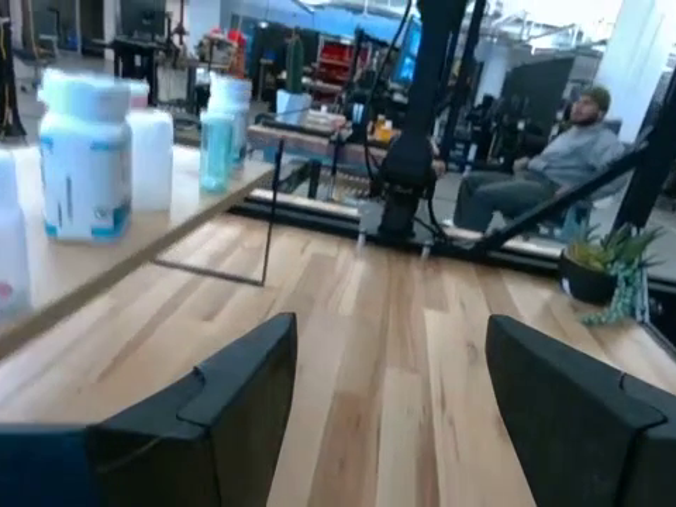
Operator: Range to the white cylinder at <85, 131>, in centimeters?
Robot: 21.9
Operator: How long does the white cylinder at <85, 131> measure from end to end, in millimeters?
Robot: 81
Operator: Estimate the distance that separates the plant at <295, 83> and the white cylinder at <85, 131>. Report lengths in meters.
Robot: 1.887
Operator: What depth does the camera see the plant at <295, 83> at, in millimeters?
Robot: 1970
